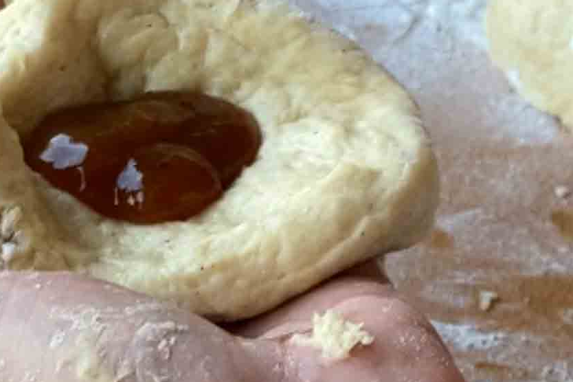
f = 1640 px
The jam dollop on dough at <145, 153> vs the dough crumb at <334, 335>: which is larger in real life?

the jam dollop on dough

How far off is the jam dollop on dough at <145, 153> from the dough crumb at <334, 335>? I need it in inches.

about 2.0 inches

